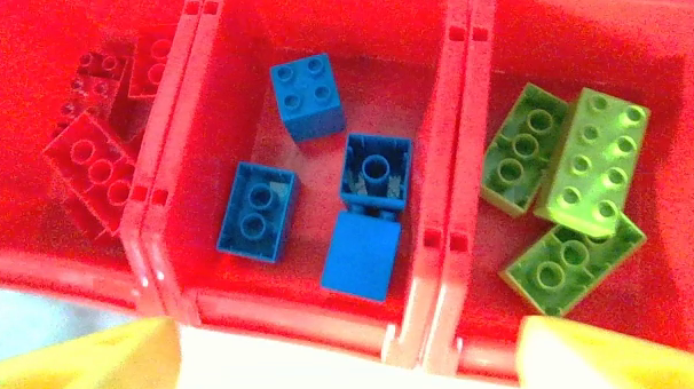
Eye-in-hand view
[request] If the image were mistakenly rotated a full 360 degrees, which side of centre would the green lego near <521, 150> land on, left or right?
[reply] right
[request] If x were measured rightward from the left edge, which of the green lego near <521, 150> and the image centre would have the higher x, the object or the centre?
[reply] the object
